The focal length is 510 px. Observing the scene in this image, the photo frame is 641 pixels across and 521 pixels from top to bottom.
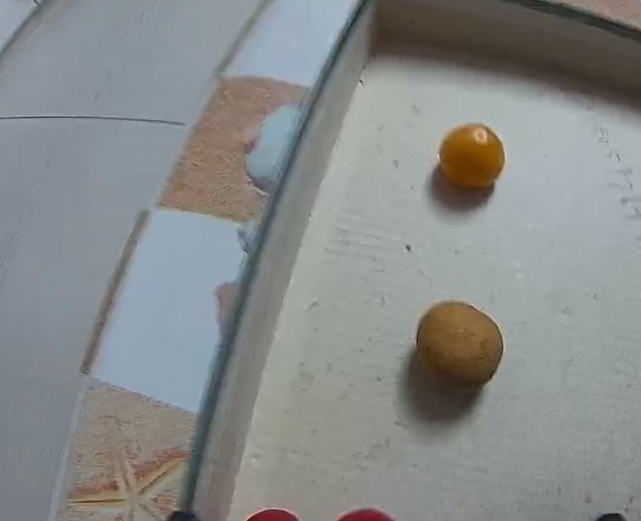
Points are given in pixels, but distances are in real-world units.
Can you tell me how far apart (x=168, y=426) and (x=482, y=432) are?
98 millimetres

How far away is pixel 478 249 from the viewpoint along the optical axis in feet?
0.526

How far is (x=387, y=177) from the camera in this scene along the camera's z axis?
0.176 m

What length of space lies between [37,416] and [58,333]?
0.488 ft

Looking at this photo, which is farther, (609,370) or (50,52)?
(50,52)

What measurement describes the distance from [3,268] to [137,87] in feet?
1.513

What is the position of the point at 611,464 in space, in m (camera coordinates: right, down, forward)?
(0.087, 0.059, 0.127)

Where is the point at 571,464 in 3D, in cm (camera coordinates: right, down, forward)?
(7.4, 5.8, 12.9)

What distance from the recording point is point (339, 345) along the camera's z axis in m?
0.155

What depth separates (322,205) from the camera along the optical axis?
0.577 feet

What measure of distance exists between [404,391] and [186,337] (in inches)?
2.87

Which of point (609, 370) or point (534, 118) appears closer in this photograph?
point (609, 370)

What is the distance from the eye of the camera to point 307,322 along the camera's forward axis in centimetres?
16.0

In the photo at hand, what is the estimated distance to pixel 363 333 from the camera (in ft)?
0.509

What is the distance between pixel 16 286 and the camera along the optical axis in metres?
0.889

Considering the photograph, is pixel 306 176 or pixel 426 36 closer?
pixel 306 176

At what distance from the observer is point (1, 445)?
77.1cm
